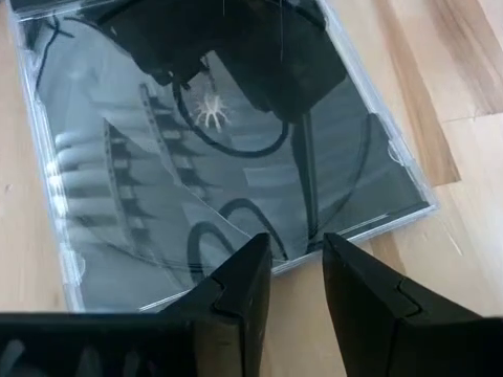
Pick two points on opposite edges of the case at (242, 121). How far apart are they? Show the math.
Physical size ≈ 13.0 cm
Opposite edges: (40, 164), (377, 93)
Size in the image = √((377 − 40)² + (164 − 93)²) = 344 px
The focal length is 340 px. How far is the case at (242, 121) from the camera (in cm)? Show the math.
Depth = focal length × physical size / size in the image = 340 × 13.0 / 344 = 12.8 cm
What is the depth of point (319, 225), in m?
0.12
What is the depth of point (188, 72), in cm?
13.7
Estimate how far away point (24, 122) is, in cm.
12.9
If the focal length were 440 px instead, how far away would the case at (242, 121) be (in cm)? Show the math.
Depth = focal length × physical size / size in the image = 440 × 13.0 / 344 = 16.6 cm
